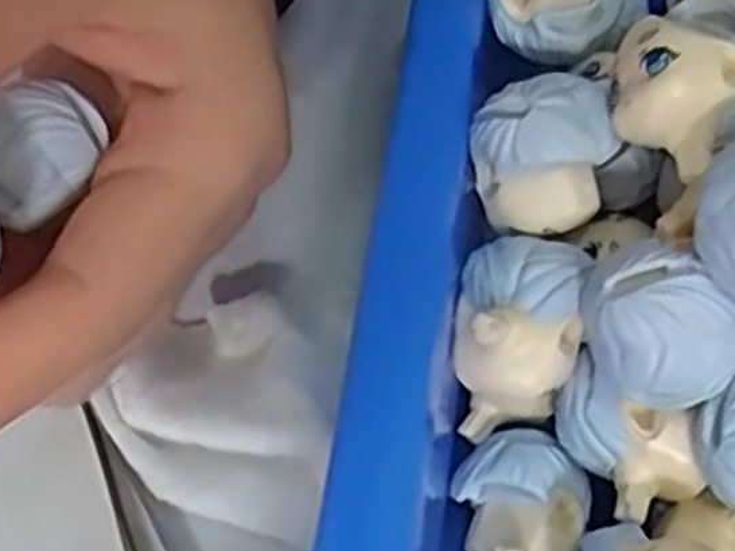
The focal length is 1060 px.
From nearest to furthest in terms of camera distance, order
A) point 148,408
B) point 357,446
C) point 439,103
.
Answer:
point 357,446
point 439,103
point 148,408

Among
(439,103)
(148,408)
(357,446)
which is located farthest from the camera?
(148,408)

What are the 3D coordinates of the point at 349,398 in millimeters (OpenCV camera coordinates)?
(-2, 17, 147)

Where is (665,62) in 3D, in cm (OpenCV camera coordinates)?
(4.3, -3.1, 15.1)

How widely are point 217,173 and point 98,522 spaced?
0.250 ft

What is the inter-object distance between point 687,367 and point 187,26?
9.2 cm

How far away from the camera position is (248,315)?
0.21 meters

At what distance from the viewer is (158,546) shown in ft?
0.66

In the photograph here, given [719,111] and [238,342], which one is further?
[238,342]

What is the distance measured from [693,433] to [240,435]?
0.08 metres

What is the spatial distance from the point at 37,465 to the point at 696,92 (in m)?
0.14

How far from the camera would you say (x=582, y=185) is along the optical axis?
6.51 inches

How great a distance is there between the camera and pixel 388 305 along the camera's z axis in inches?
6.07

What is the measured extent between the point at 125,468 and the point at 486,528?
7.3cm

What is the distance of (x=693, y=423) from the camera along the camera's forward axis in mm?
157

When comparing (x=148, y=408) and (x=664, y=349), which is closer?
(x=664, y=349)

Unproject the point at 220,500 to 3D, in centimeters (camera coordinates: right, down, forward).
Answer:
(-2.7, 4.2, 19.8)

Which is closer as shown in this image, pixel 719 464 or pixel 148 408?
pixel 719 464

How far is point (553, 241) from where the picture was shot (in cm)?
16.7

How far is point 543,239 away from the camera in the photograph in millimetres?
168

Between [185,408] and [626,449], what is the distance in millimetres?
81

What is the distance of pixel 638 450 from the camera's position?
0.16 metres

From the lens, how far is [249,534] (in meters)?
0.20
